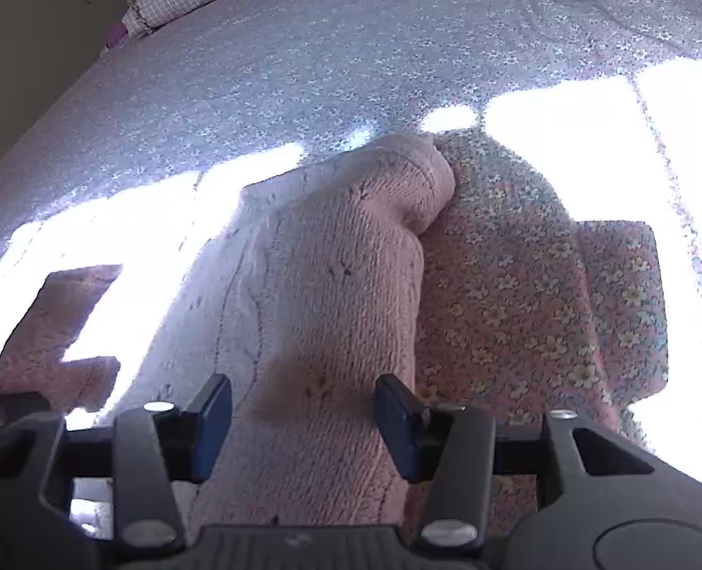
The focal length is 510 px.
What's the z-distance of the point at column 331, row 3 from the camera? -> About 24 inches
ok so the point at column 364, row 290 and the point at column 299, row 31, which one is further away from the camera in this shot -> The point at column 299, row 31
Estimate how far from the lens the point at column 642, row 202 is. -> About 9 inches
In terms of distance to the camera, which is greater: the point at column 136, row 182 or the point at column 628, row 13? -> The point at column 136, row 182
